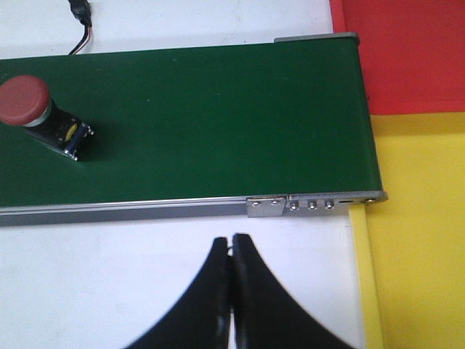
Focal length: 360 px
Q: How far do I need to slide sideways to line up with the red tray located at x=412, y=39? Use centimeters. Use signs: + is right.
A: 20.0
Q: What lateral offset separates the red-capped button from the gripper's fingertips? Use centimeters. Use signs: + is right.
A: -14.1
Q: Distance from the jaw tips to the red tray along the approach axis? Use centimeters.
A: 33.5
Q: Quick check: fingertips to the red-capped button, along the approach axis, how far? Use centimeters.
A: 14.3
